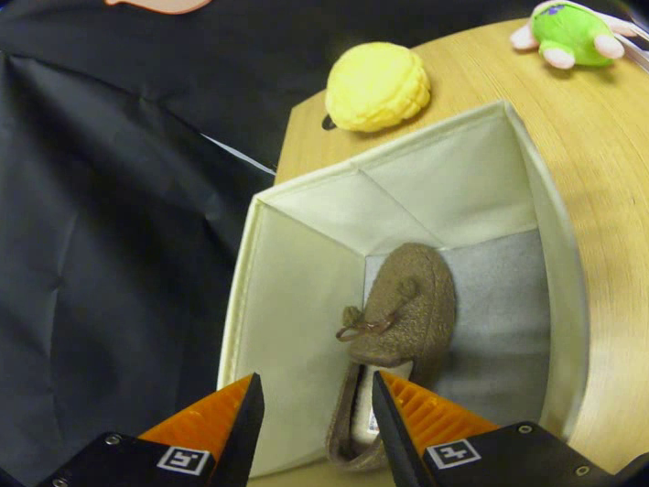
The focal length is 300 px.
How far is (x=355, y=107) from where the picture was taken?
338 millimetres

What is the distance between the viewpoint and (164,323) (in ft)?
2.18

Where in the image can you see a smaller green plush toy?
[572, 33]

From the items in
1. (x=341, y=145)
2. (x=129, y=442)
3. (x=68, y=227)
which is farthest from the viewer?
(x=68, y=227)

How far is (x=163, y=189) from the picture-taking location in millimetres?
727

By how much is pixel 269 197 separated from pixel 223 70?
0.65 meters

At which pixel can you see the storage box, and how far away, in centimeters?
(307, 278), 24.7 centimeters

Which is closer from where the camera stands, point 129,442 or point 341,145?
point 129,442

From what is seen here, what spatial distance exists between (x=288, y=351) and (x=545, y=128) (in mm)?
366

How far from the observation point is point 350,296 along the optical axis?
28.4 cm

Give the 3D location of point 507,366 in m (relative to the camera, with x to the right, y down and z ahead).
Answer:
(0.149, 0.112, 0.190)

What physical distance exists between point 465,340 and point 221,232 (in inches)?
29.96

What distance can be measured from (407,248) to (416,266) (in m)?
0.02

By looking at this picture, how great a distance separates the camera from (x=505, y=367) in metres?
0.19

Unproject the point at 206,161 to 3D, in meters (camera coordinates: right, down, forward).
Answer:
(-0.338, -0.274, 0.791)

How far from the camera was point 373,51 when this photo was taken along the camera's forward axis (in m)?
0.32

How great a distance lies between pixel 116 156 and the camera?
0.63 meters

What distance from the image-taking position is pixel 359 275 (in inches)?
11.72

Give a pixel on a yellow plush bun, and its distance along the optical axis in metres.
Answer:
(377, 86), 0.313 metres

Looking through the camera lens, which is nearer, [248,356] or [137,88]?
[248,356]
